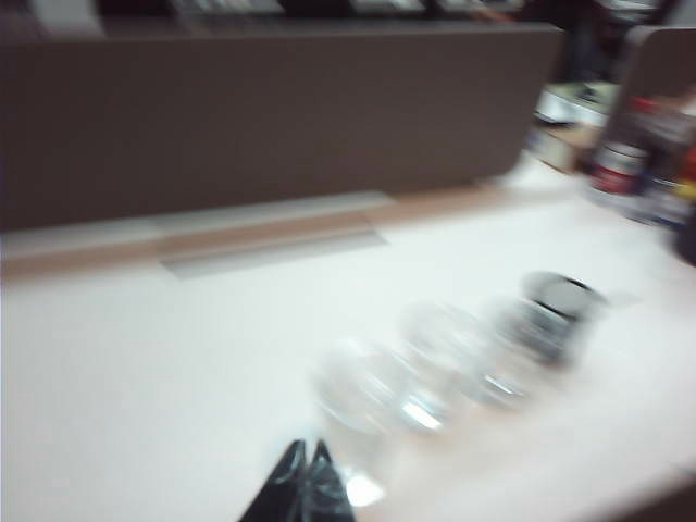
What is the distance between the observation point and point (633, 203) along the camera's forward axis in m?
1.08

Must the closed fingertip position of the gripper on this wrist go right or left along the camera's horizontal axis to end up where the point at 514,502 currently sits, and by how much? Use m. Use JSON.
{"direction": "right", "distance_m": 0.171}

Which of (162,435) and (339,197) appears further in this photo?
(339,197)

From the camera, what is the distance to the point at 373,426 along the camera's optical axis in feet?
1.82

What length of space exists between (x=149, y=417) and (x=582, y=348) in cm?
58.1

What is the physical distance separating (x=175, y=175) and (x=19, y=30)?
0.916 ft

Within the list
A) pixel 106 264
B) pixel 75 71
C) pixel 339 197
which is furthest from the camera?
pixel 339 197

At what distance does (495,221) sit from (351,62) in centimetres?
42.9

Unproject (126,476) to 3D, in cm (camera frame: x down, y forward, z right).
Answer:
(21.4, 49.5, -23.0)

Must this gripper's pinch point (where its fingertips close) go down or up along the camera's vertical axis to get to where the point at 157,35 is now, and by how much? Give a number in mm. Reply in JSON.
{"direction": "up", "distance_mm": 356}

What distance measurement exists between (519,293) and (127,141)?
2.179ft

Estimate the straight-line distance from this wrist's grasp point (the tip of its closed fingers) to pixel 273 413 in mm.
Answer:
506

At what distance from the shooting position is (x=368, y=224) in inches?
37.77

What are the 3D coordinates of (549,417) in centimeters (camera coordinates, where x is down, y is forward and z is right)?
(18.9, 60.7, 23.5)

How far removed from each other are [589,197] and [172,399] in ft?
3.25

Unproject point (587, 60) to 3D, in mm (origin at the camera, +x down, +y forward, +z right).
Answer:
(-996, 2447, 1136)

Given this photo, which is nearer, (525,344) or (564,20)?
(525,344)

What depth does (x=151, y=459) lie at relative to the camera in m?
0.51

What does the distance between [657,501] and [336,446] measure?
13.86 inches

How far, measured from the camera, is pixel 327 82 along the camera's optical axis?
0.83m

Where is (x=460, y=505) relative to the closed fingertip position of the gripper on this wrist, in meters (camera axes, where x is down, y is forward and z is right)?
(0.208, 0.408, 0.114)

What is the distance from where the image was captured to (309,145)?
2.916 ft

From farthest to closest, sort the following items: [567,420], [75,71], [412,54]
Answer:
[412,54] → [75,71] → [567,420]

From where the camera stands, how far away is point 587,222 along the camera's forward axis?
104.3 centimetres

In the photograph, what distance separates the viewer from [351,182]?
0.98 meters

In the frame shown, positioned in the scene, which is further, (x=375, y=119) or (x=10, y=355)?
(x=375, y=119)

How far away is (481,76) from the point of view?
3.106ft
